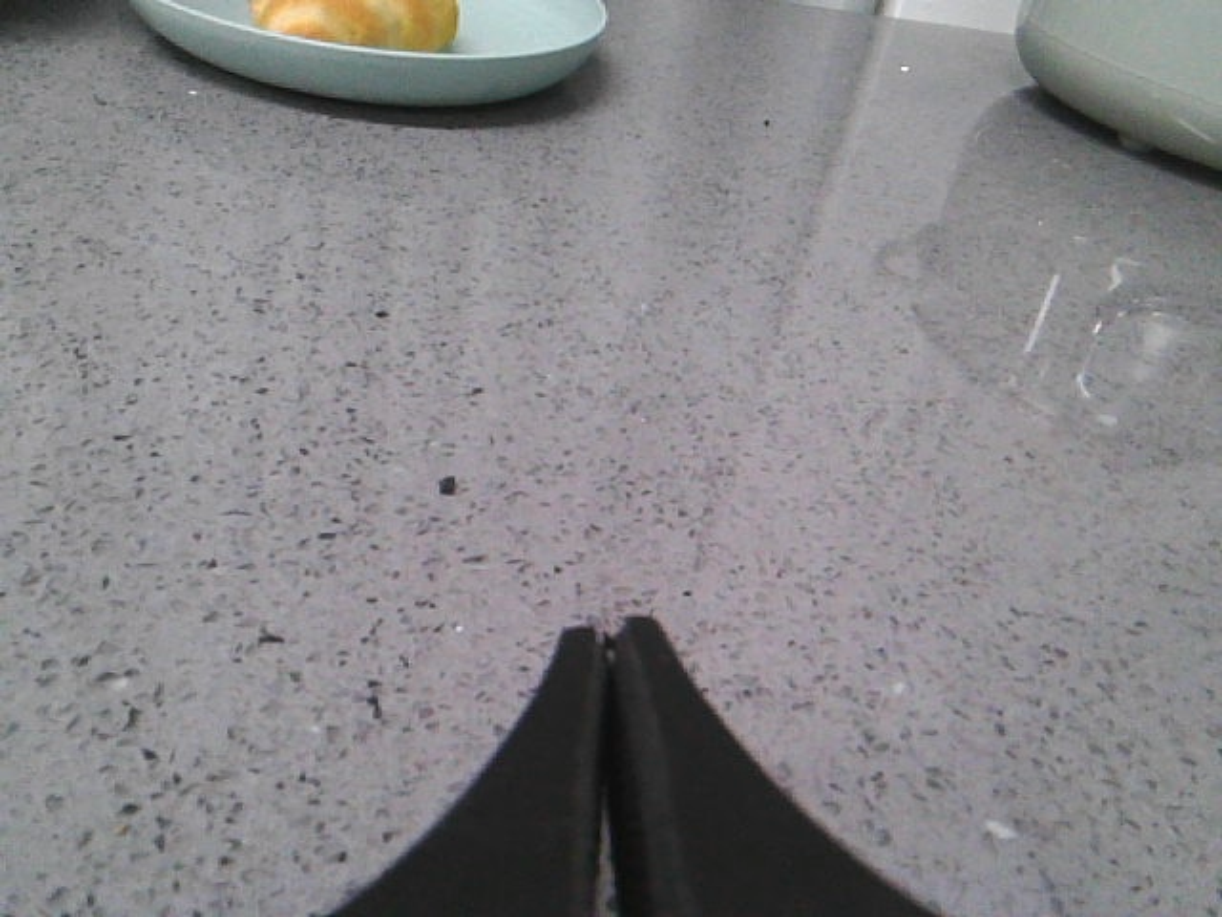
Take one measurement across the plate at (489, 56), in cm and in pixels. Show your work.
Real size ≈ 15.0 cm
Opposite edges: (189, 53), (590, 53)
Size in pixels = 590 - 189 = 401 px
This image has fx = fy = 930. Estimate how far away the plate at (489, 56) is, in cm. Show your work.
Depth = focal length * real size / size in pixels = 930 * 15.0 / 401 = 34.8 cm
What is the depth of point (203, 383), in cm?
21.0
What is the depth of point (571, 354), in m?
0.244
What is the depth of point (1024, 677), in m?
0.182
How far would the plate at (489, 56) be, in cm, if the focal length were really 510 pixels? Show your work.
Depth = focal length * real size / size in pixels = 510 * 15.0 / 401 = 19.1 cm
